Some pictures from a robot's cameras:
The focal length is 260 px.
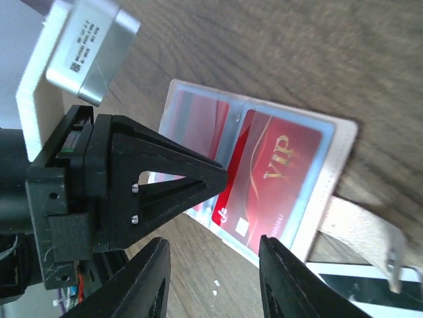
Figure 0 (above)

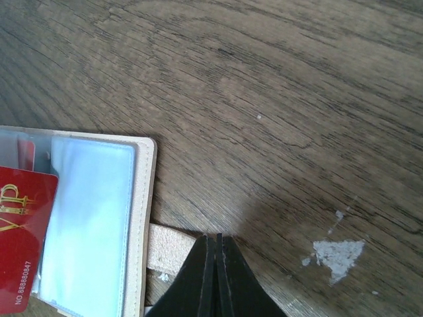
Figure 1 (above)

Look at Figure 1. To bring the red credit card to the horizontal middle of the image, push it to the right.
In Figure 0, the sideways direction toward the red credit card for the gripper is right.
